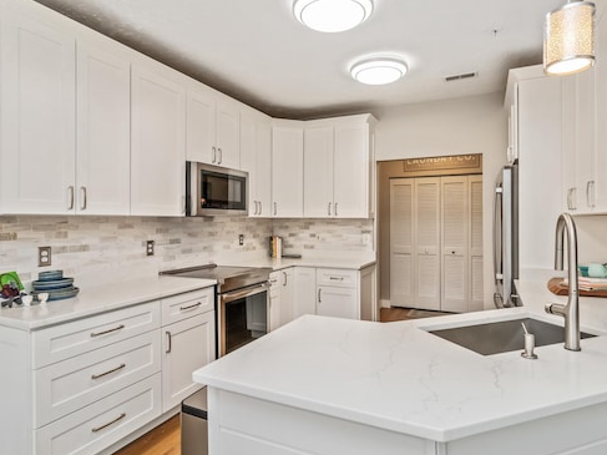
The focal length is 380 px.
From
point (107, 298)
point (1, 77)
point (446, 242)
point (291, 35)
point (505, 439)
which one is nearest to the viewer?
point (505, 439)

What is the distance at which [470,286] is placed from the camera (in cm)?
497

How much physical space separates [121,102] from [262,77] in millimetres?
1318

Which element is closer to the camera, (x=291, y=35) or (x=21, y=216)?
(x=21, y=216)

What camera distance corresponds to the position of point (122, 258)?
2.65 meters

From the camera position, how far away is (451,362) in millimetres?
1110

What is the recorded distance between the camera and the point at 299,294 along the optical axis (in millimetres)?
3765

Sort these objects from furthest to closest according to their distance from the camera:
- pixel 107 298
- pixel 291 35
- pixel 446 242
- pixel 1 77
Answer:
1. pixel 446 242
2. pixel 291 35
3. pixel 107 298
4. pixel 1 77

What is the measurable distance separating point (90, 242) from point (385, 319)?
143 inches

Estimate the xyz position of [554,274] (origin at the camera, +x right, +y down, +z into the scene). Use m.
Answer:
(1.73, 0.33, 2.60)

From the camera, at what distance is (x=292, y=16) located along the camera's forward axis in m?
2.25

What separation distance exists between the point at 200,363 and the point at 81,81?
1.86 metres

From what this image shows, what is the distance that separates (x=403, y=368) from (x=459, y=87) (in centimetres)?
318

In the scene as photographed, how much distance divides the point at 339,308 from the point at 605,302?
210cm

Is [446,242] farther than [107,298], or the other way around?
[446,242]

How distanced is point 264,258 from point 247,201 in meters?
0.97

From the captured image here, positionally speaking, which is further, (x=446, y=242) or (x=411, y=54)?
(x=446, y=242)

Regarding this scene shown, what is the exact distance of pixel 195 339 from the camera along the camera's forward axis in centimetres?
249

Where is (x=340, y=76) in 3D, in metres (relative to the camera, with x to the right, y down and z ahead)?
(0.32, -1.29, 3.22)

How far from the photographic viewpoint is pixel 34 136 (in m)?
1.87

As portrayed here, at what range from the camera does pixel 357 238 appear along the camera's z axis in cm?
428

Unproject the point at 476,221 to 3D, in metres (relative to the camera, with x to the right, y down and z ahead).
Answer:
(2.26, -0.08, 4.92)

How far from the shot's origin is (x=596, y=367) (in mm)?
1060
